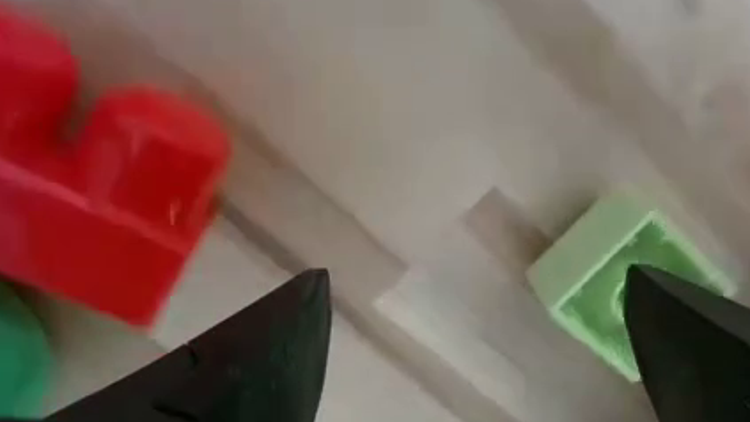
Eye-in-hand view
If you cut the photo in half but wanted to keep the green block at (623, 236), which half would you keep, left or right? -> right
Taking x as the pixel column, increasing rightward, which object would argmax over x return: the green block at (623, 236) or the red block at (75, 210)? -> the green block
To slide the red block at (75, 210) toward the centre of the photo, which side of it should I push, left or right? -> left
